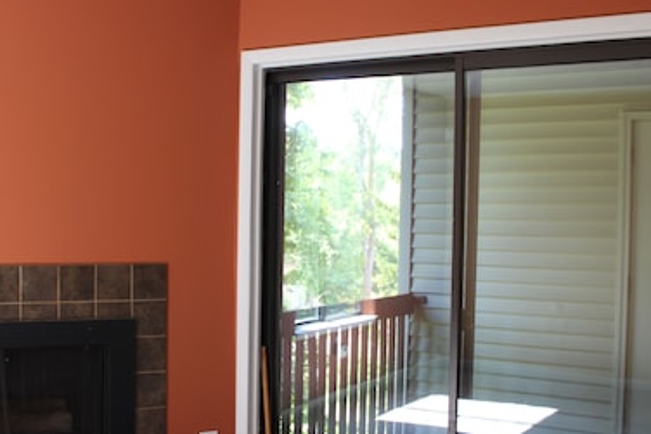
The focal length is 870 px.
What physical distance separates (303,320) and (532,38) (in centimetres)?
149

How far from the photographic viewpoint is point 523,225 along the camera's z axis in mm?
3255

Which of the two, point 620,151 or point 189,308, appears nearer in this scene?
point 620,151

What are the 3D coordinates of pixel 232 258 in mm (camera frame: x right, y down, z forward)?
(-402, 180, 3754)

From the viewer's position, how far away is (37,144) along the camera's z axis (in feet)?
11.2

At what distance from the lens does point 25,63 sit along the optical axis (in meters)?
3.39

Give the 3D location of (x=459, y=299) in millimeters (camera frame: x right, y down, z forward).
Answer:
(508, 317, 3344)

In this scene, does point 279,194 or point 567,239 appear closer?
point 567,239

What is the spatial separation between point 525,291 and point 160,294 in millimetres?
1471

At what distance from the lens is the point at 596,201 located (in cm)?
314

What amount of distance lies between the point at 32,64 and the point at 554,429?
2.43m

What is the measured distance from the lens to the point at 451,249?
337cm

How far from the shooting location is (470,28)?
327cm

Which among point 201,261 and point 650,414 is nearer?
point 650,414

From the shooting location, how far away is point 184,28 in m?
3.65

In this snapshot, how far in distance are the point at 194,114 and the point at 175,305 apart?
0.81 m

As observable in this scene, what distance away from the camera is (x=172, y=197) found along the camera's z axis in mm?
3642

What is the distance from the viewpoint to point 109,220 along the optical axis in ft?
11.6

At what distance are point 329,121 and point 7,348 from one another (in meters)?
1.60

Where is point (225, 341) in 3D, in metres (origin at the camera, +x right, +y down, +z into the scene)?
(-0.43, 0.54, 3.75)

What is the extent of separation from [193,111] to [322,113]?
1.80 ft
